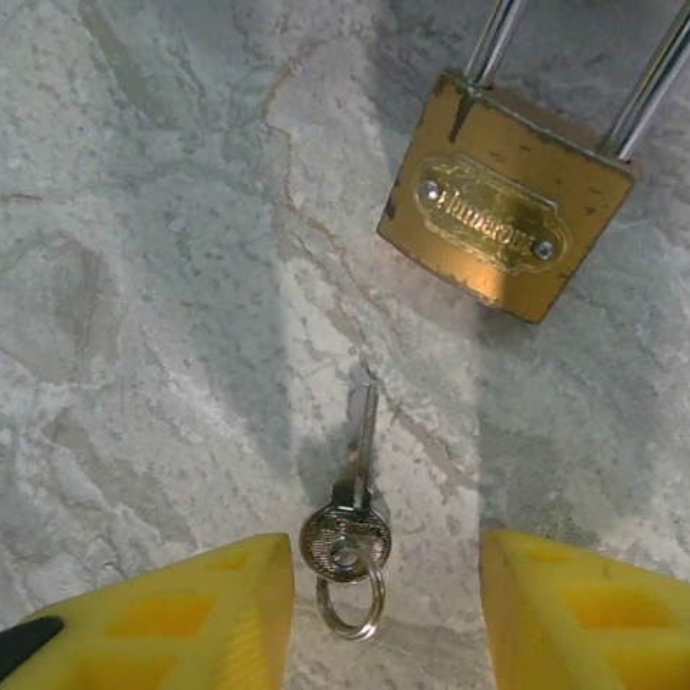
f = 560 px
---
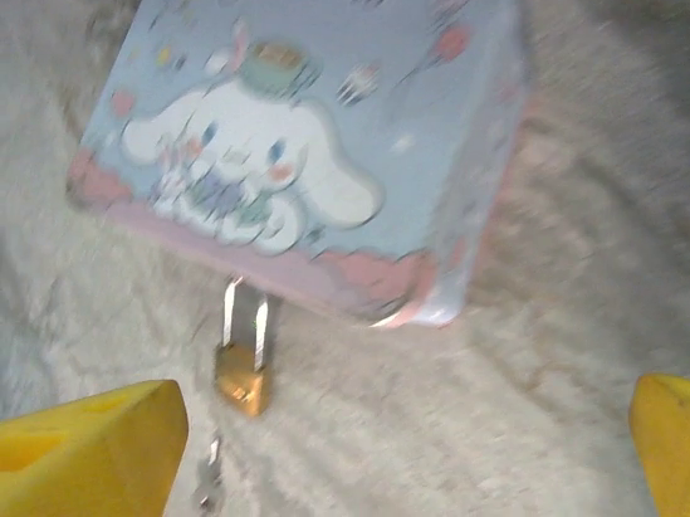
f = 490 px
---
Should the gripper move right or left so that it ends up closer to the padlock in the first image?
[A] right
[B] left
[A] right

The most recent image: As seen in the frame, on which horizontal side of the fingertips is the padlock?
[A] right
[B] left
[B] left

